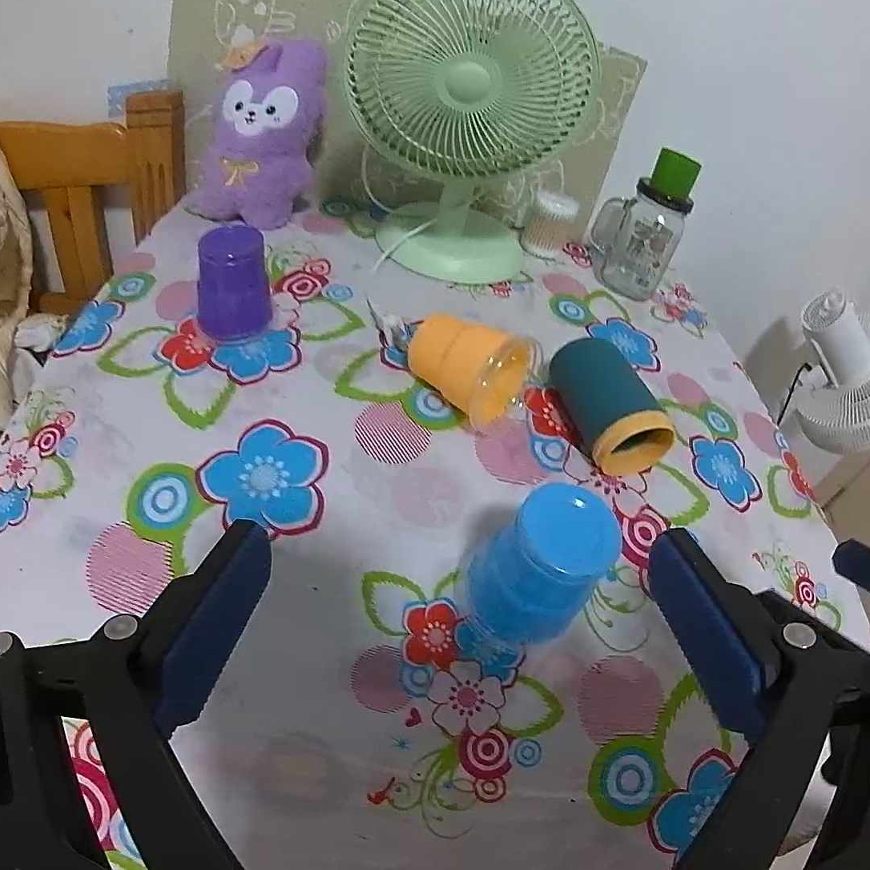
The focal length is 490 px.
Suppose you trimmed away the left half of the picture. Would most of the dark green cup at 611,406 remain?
yes
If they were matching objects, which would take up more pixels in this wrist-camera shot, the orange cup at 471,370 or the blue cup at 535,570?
the blue cup
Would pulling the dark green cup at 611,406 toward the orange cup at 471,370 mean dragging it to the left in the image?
yes
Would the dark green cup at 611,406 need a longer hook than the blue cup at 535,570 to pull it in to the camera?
yes
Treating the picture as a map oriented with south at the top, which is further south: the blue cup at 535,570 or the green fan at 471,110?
the green fan
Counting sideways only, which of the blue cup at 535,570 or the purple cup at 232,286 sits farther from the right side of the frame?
the purple cup
